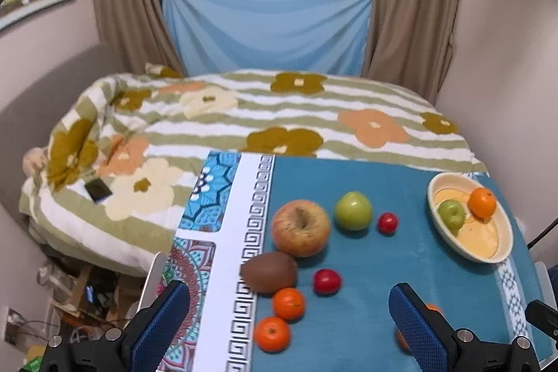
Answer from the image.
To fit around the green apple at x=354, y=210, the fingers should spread 5.2 centimetres.
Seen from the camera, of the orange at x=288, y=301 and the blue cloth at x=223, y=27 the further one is the blue cloth.
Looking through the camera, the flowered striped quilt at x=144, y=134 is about 80.8 centimetres away.
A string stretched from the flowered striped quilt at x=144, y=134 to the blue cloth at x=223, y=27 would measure 90.9 centimetres.
